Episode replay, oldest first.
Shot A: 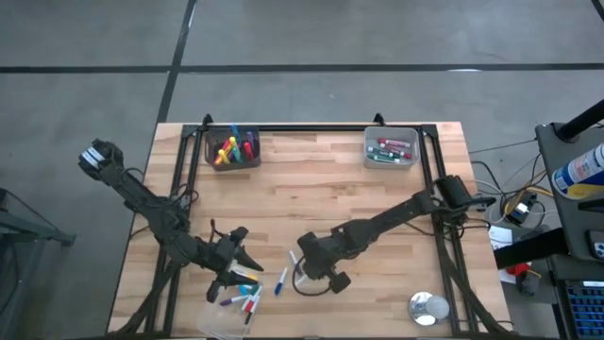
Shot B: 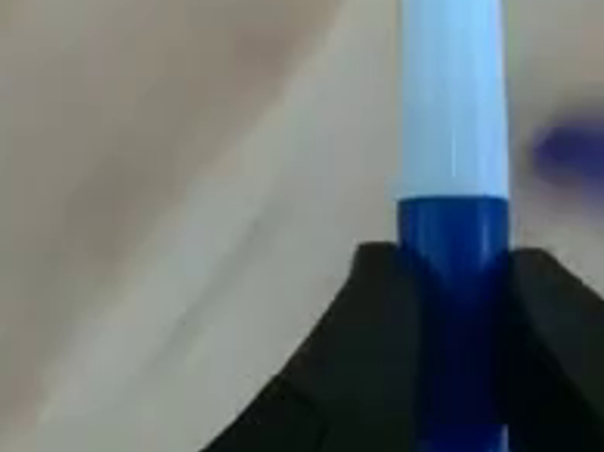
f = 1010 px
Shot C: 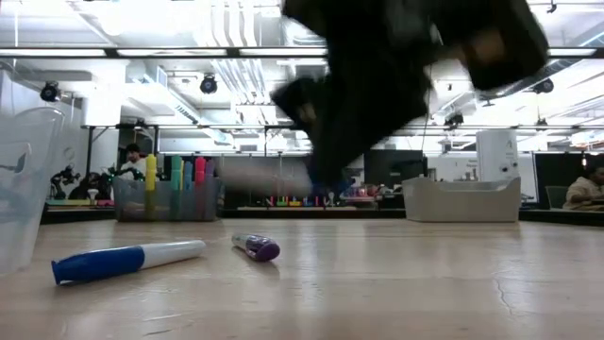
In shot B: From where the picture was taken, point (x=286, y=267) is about 15 centimeters away.
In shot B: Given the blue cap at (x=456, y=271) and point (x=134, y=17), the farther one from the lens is point (x=134, y=17).
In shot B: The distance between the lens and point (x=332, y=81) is 15 centimeters.
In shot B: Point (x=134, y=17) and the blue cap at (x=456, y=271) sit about 8 centimeters from each other.
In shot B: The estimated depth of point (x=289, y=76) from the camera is 15 centimeters.
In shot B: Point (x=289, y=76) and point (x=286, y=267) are 3 centimeters apart.
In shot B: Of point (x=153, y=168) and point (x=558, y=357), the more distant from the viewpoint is point (x=153, y=168).
